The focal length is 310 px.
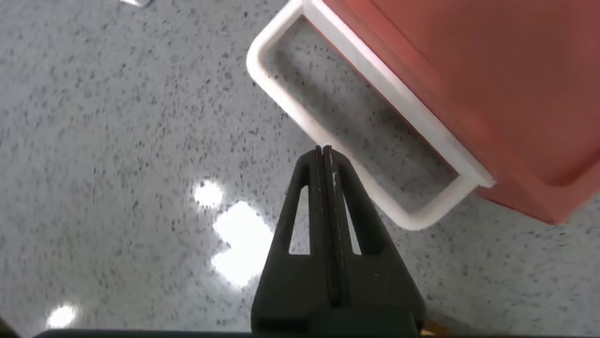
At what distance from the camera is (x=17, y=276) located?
247 mm

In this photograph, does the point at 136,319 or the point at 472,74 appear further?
the point at 136,319

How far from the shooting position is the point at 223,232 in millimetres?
232

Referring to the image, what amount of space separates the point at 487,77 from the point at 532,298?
183mm

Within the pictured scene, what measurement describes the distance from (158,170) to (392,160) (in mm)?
173

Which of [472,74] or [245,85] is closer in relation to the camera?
[472,74]

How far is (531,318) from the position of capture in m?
0.224

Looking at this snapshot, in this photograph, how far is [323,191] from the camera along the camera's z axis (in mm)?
104

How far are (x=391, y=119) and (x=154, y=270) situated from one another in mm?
214

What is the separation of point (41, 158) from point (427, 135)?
28.0 centimetres

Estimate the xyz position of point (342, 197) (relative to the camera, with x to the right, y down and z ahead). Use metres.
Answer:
(0.015, 0.009, 0.103)

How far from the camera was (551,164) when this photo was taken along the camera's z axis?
13.9 cm

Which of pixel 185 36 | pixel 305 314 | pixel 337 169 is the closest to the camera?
pixel 305 314

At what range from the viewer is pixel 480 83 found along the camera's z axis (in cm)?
13.7

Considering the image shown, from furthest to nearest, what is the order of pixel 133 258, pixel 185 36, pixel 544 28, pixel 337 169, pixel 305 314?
pixel 133 258
pixel 185 36
pixel 544 28
pixel 337 169
pixel 305 314

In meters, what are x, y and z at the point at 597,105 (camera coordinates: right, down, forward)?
(0.137, -0.030, 0.138)

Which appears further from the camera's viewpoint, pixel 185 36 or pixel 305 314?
pixel 185 36

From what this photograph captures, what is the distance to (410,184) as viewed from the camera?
0.719 feet

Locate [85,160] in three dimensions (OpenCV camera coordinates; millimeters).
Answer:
(-163, -9, 232)

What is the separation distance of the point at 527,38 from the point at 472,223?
0.130m

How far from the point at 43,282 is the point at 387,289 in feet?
0.965

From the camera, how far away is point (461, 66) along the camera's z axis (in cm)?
13.7

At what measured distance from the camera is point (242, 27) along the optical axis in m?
0.214
